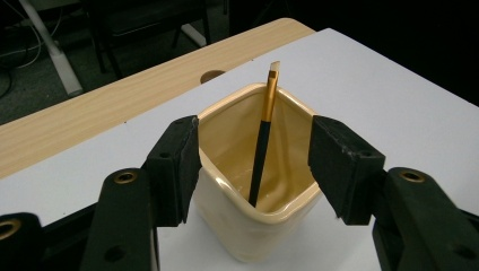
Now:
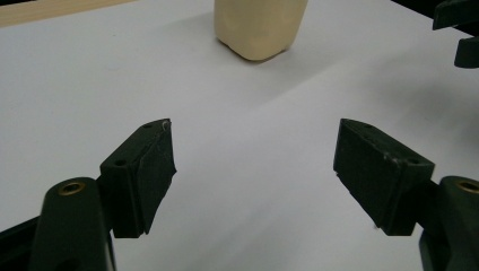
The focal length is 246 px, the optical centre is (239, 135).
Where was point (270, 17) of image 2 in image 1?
[267, 247]
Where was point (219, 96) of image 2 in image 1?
out of view
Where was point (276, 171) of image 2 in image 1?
out of view
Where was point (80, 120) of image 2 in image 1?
out of view
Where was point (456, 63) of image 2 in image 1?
moved
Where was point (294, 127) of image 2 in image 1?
out of view
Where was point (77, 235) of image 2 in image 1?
on the gripper
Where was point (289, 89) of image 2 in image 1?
out of view
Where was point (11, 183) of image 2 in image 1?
out of view
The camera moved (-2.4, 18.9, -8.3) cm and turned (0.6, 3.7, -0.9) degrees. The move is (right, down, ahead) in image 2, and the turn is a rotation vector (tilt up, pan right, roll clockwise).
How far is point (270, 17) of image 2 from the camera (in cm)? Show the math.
Same point in image 1: (267, 247)
Lens distortion: small
Without the rotation = (267, 247) rotated by (-0.6, -3.7, 0.9) degrees = (249, 250)
Shift in y = 250 - 17 = 233 px
Pixels from centre = 250 - 135 = 115 px
Depth = (focal length * move down - pixels from centre * move ahead) / shift = (246 * 18.9 - 115 * (-8.3)) / 233 = (4649.4 - (-954.5)) / 233 = 5603.9 / 233 = 24.1 cm
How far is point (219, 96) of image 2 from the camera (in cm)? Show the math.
Same point in image 1: out of view, so can't triangulate
Depth ~ 24.6 cm
